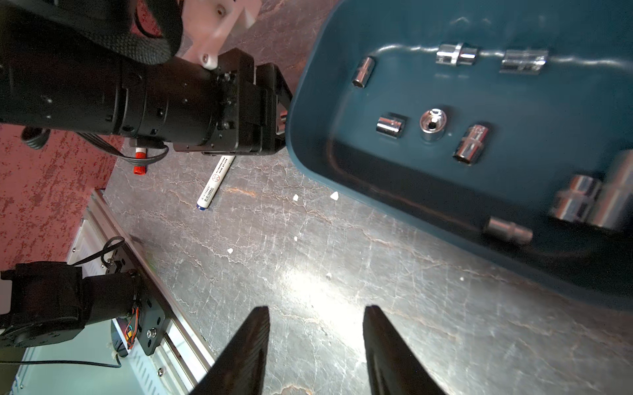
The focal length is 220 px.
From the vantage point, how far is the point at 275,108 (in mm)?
183

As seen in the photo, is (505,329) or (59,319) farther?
(59,319)

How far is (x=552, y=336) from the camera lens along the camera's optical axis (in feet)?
0.484

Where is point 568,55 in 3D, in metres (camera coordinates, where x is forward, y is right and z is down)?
(0.161, 0.186, -0.094)

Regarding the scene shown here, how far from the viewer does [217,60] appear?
0.555 ft

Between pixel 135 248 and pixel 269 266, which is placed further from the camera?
pixel 135 248

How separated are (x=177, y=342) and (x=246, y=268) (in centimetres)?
15.7

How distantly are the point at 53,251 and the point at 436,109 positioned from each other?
815mm

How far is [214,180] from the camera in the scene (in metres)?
0.314

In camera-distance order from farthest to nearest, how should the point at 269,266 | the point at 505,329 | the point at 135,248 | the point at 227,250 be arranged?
the point at 135,248
the point at 227,250
the point at 269,266
the point at 505,329

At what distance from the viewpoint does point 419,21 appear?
7.71 inches

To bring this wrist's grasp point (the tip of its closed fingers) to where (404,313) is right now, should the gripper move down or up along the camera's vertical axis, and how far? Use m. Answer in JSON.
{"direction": "down", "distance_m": 0.044}

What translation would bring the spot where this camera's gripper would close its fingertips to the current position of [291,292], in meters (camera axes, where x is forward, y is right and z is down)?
(0.148, -0.023, 0.049)

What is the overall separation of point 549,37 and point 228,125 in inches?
9.46

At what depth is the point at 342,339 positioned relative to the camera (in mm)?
210

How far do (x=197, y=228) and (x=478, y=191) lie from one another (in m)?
0.345

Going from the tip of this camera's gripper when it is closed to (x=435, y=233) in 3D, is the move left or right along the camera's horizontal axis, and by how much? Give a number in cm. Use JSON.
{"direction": "right", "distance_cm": 7.2}

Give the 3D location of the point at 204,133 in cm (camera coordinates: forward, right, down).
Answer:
(17.2, -8.3, -4.4)

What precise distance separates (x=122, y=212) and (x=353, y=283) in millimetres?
486

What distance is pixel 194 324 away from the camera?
0.995ft

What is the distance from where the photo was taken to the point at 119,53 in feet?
0.392

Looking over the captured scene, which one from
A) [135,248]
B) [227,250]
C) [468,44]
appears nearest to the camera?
[468,44]

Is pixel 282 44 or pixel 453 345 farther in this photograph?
pixel 282 44

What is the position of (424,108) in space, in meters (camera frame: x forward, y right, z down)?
(0.206, 0.104, -0.075)

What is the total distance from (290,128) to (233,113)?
54 mm

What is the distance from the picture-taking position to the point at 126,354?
14.13 inches

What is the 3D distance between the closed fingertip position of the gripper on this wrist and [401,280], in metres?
0.128
